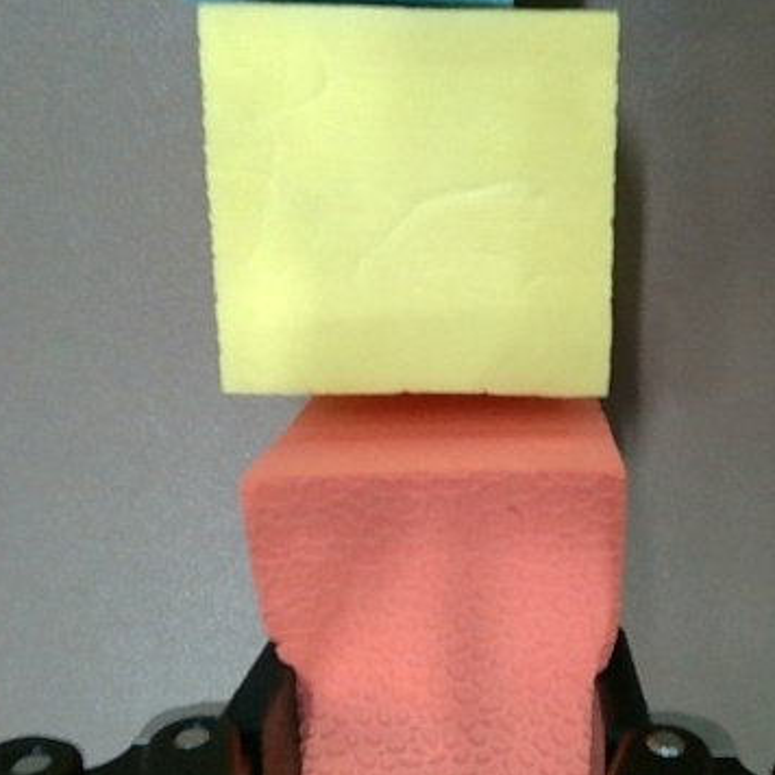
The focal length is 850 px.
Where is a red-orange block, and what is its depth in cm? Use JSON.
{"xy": [434, 564], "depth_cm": 13.0}
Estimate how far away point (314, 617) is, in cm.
13.2
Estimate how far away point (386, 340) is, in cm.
13.3
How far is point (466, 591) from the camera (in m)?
0.13
